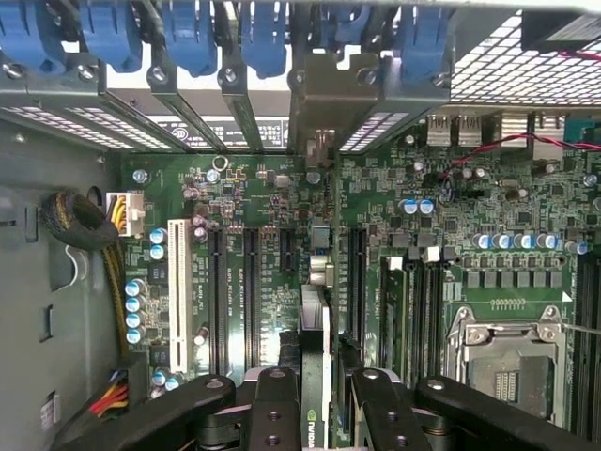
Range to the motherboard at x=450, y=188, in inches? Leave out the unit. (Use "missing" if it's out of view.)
8.6
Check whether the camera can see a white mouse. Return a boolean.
False
